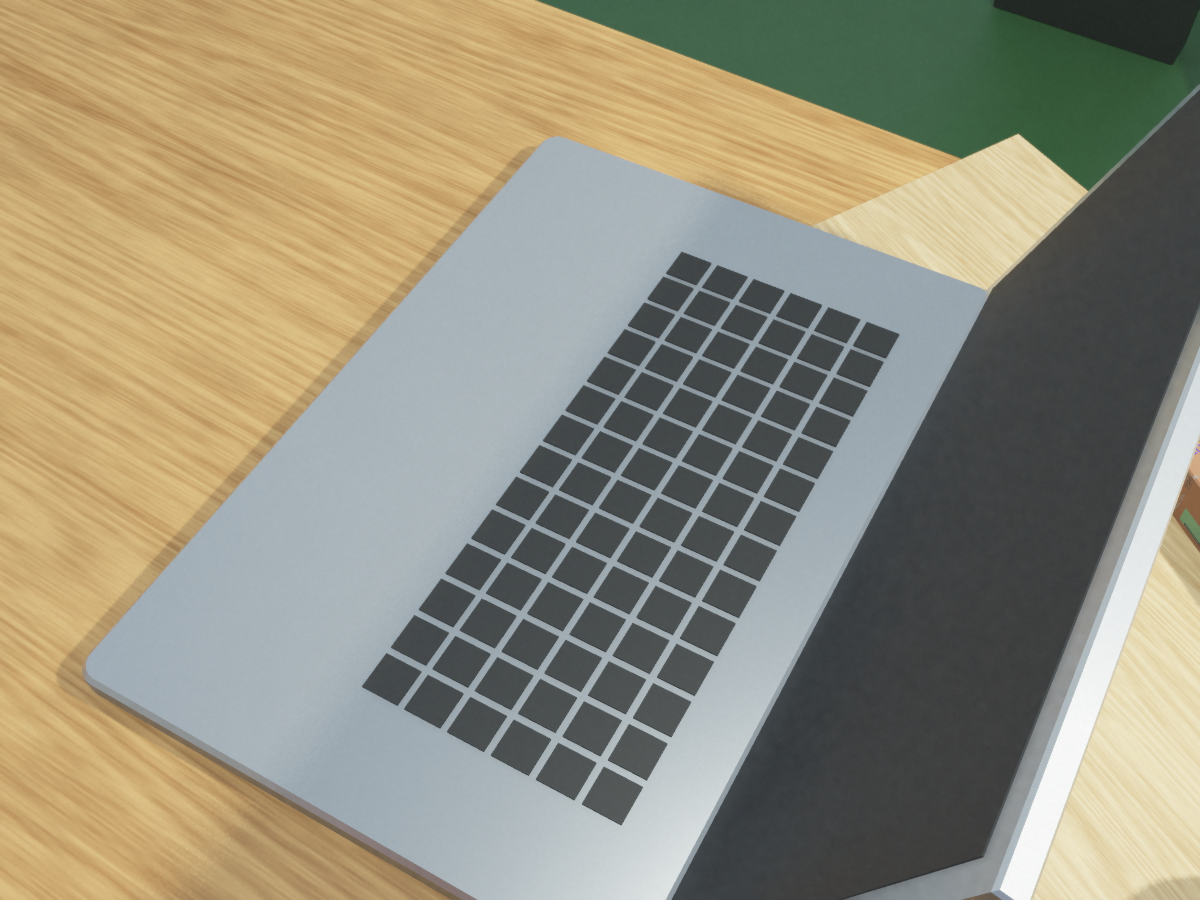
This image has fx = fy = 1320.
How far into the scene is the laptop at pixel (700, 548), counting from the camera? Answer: 21 inches
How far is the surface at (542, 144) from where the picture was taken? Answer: 27 inches
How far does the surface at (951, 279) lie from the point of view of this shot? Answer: 25 inches
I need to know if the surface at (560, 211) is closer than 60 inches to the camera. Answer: yes
